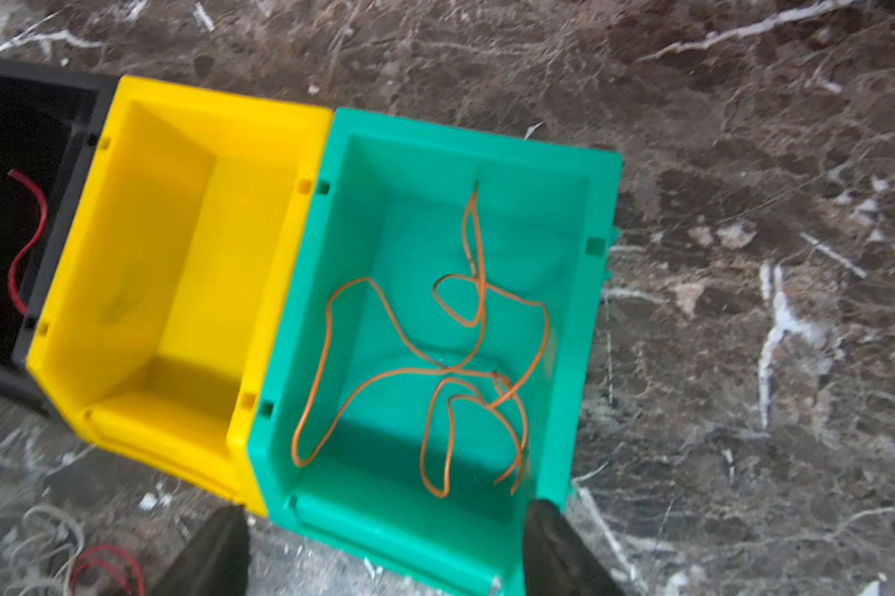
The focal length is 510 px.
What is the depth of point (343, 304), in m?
0.246
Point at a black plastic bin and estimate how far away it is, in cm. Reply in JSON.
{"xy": [21, 116], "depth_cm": 32.8}
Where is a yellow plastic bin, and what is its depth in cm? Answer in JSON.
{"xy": [156, 329], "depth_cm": 30.6}
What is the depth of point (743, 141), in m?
0.253
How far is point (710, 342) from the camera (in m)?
0.240
